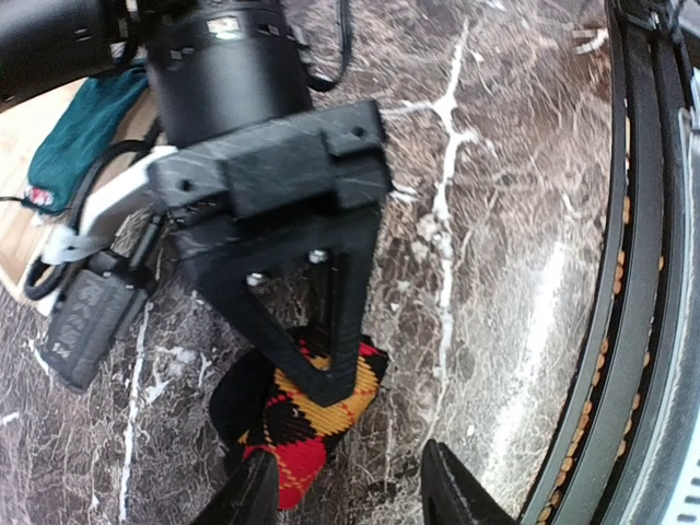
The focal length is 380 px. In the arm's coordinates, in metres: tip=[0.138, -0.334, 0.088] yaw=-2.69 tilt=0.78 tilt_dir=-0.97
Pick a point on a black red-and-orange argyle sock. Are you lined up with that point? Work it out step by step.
Black red-and-orange argyle sock: at (300, 431)
Where the gripper would land if it went straight down: (374, 431)
Error right in the picture ≈ -0.025 m
Error up in the picture ≈ 0.003 m
Picture right, in the arm's axes = (cos(yaw), sin(yaw)) = (cos(-2.69), sin(-2.69)) = (-0.900, -0.436)
Picture up, in the arm's axes = (-sin(yaw), cos(yaw)) = (0.436, -0.900)
Move = error right × picture right + error up × picture up = -0.025 × (-0.900, -0.436) + 0.003 × (0.436, -0.900) = (0.024, 0.008) m
Target = tip + move = (0.138, -0.334) + (0.024, 0.008) = (0.162, -0.326) m
Distance to move = √(0.024² + 0.008²) = 0.025 m
Lined up (within 0.02 m)? 0.025 ≥ 0.02, so no
